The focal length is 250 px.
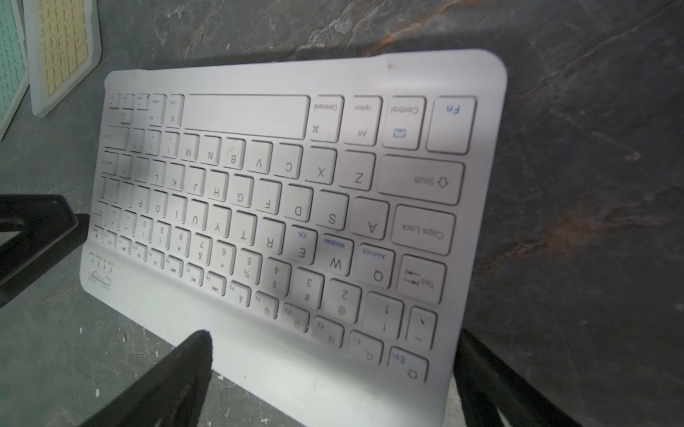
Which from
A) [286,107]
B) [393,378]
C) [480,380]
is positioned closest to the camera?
[480,380]

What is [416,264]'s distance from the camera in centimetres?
9.9

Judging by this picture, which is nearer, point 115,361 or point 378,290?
point 378,290

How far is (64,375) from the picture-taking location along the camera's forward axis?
0.844 ft

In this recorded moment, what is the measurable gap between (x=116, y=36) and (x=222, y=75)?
0.596 feet

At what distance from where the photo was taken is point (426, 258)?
9.9 centimetres

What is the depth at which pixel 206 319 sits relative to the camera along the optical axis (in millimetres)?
141

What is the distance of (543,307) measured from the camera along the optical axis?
0.335 feet

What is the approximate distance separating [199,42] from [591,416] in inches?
11.11

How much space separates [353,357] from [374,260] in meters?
0.04

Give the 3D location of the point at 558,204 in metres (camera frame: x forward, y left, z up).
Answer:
(0.100, -0.084, 0.003)

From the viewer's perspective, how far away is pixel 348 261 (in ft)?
0.36

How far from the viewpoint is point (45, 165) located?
27.5 cm

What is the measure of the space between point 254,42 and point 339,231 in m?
0.13

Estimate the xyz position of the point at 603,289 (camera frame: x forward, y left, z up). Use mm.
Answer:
(96, -95, -26)

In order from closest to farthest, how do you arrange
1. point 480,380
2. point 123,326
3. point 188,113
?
point 480,380 < point 188,113 < point 123,326

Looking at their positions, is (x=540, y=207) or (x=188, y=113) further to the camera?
(x=188, y=113)

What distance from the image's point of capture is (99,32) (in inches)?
8.98

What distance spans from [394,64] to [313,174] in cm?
5.6

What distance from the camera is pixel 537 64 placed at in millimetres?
102

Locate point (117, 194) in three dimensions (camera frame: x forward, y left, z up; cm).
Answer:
(17.1, 16.2, 1.3)

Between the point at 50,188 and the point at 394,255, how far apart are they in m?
0.40

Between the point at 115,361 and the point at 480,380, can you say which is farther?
the point at 115,361
